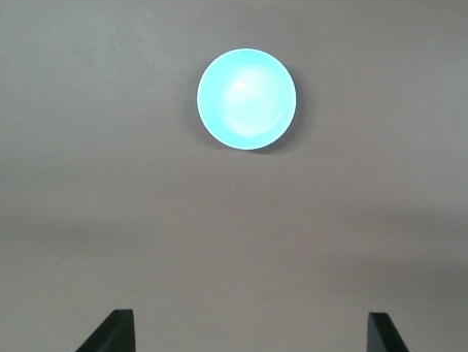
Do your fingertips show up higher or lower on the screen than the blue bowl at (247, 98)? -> lower
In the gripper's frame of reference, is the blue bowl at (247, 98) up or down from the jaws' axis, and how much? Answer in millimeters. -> 118 up
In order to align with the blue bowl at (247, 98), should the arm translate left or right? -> left
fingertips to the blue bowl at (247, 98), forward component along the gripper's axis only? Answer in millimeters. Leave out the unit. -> 371
